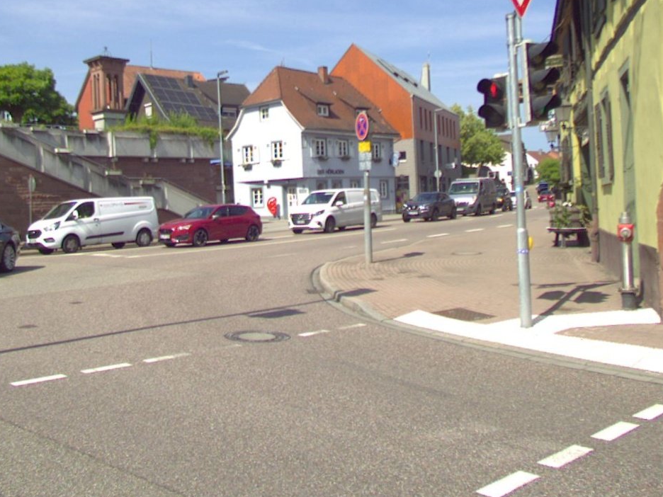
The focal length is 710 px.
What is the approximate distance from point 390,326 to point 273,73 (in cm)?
4031

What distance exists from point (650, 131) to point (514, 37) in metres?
2.20

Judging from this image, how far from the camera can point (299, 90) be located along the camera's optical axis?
4804 cm

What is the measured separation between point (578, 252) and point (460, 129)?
6436 cm

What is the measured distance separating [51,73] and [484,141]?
57.1 m

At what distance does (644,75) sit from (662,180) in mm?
1507

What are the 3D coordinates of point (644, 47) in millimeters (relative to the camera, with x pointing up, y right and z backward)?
(2470, 3873, -9313)

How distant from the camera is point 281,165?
4582 cm

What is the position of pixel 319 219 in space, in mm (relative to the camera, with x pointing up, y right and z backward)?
(1178, -581, -29872)

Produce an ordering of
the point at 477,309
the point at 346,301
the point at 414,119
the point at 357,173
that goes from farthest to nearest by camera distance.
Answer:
1. the point at 414,119
2. the point at 357,173
3. the point at 346,301
4. the point at 477,309

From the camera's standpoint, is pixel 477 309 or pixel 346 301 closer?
pixel 477 309

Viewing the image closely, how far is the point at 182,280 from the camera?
14.7 metres

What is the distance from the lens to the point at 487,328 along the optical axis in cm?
890

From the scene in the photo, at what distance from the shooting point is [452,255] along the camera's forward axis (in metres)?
19.1

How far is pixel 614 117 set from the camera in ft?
44.8

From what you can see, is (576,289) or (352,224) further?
(352,224)

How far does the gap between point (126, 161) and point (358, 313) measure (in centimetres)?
2729

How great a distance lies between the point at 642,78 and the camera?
965 centimetres

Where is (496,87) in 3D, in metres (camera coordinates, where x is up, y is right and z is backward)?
(1.88, 1.93, -8.65)

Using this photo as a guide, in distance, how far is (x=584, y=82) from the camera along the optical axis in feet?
56.0

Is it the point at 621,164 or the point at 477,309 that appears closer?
the point at 477,309

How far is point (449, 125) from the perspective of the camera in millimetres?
72974

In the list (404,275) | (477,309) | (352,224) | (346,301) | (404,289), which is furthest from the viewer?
(352,224)
